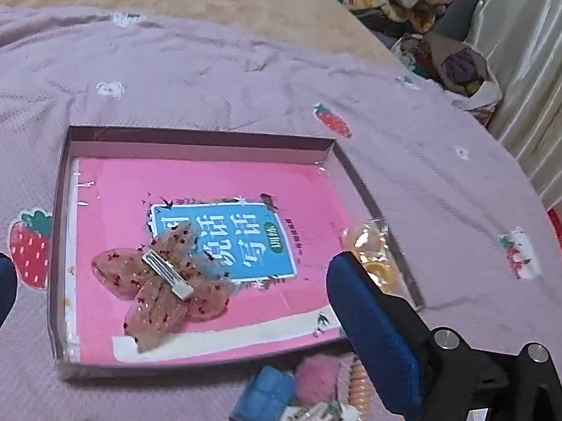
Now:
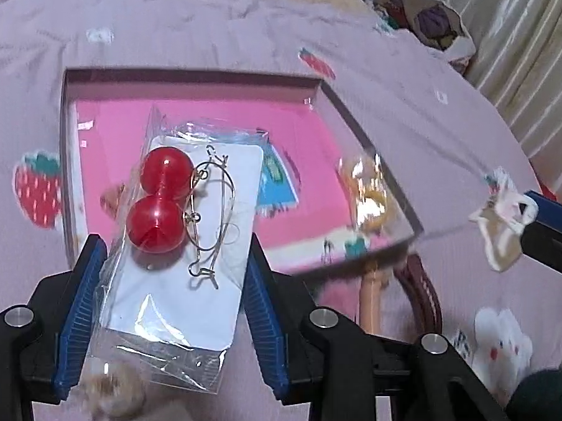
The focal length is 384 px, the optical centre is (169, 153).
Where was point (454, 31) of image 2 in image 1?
[481, 76]
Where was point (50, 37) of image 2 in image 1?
[60, 89]
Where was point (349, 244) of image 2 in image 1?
hidden
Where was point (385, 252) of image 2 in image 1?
hidden
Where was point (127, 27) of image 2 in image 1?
[139, 81]
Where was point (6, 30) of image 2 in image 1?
[18, 79]
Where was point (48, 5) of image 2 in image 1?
[63, 54]
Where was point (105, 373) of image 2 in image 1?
out of view
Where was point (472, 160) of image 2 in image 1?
[488, 221]
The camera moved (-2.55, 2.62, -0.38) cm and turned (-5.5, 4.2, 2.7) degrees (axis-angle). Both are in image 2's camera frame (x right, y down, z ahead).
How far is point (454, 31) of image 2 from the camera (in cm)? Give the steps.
Same point in image 1: (481, 76)
Lens distortion: too large to triangulate
Depth ≈ 131.1 cm
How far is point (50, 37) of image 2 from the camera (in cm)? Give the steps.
Same point in image 1: (60, 89)
Lens distortion: too large to triangulate
Depth ≈ 43.0 cm
